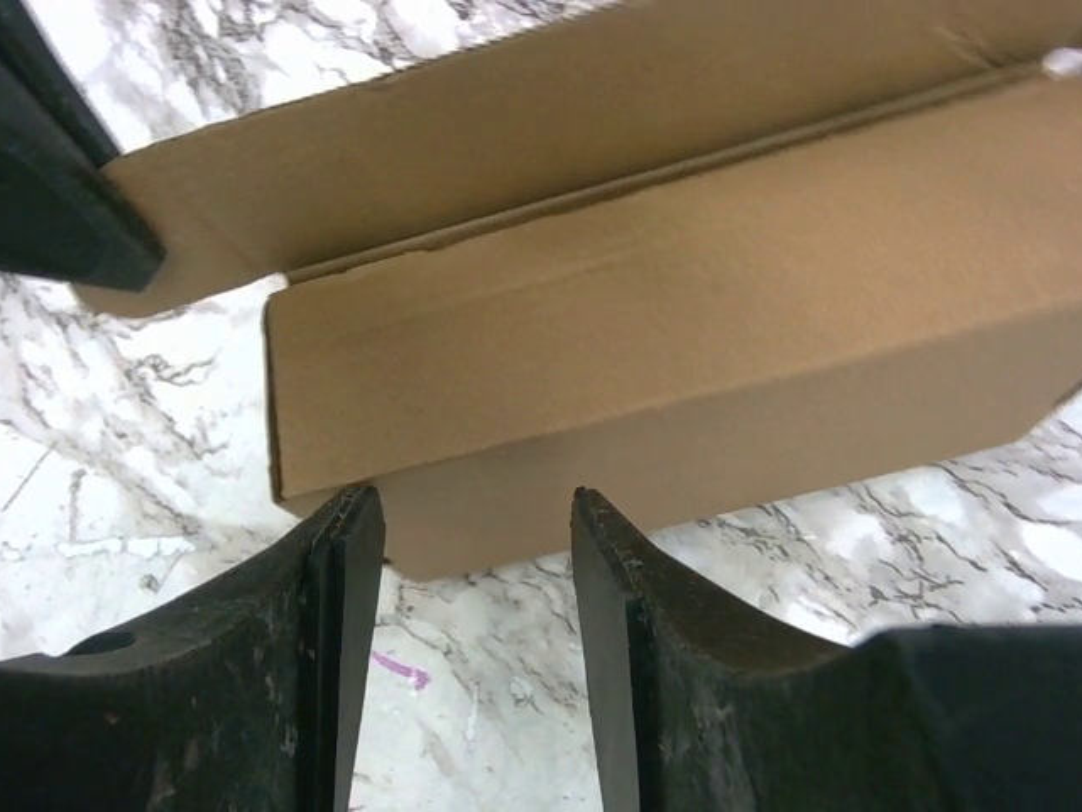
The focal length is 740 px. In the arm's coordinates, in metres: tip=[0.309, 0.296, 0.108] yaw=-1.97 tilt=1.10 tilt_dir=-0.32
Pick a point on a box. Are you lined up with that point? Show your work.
Box: at (717, 271)
Spot straight below the gripper: (495, 513)
Gap right in the picture ≈ 0.051 m
Gap up in the picture ≈ 0.044 m
Picture right, in the arm's axes = (cos(yaw), sin(yaw)) = (cos(-1.97), sin(-1.97)) = (-0.389, -0.921)
Picture up, in the arm's axes = (-sin(yaw), cos(yaw)) = (0.921, -0.389)
Move = gap right × picture right + gap up × picture up = 0.051 × (-0.389, -0.921) + 0.044 × (0.921, -0.389) = (0.021, -0.064) m
New position = tip + move = (0.309, 0.296) + (0.021, -0.064) = (0.330, 0.232) m
Length of the move = √(0.021² + (-0.064)²) = 0.067 m
Lined up (within 0.02 m)? 0.067 ≥ 0.02, so no
